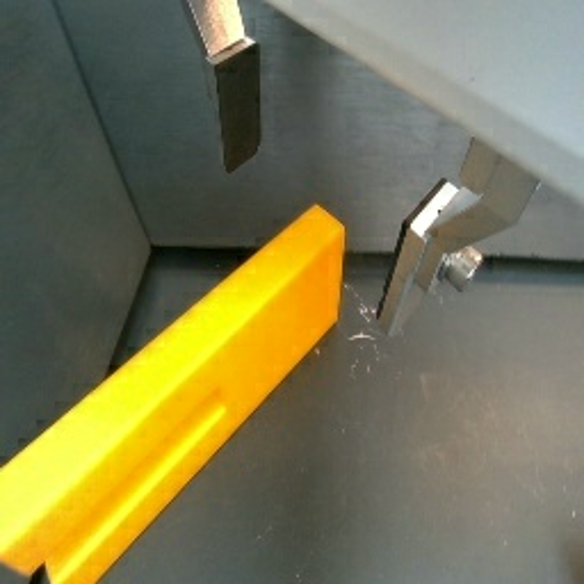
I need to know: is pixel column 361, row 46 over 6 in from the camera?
No.
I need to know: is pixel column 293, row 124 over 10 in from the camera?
No.
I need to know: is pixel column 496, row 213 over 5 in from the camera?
No.
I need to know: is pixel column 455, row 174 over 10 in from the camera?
No.
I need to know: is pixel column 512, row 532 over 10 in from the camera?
No.
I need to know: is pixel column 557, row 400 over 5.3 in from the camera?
Yes.
